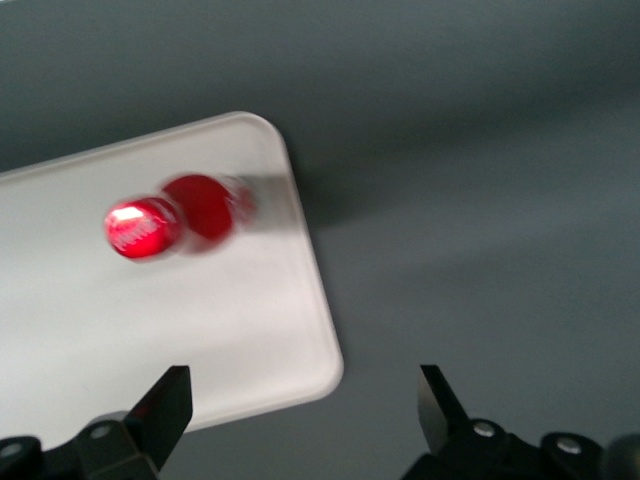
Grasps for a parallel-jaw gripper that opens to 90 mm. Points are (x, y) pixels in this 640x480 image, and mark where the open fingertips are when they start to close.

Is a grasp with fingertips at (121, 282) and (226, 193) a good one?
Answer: Yes

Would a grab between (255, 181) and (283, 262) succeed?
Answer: No

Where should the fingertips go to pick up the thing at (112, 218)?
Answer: [[149, 175], [176, 269]]

